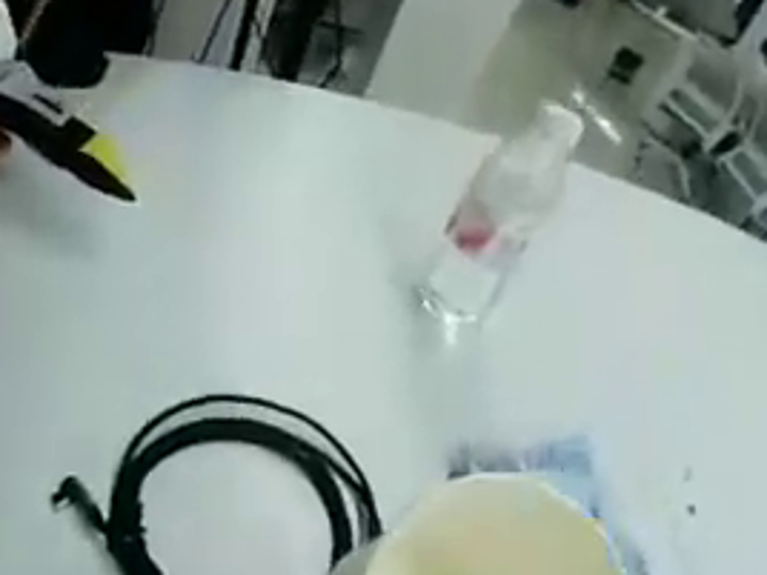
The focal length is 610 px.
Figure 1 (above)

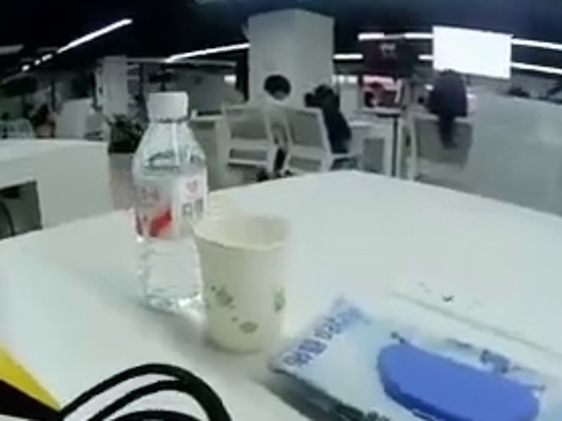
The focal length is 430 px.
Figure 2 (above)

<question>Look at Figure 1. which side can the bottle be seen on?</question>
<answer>right</answer>
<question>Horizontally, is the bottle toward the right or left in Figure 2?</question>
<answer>left</answer>
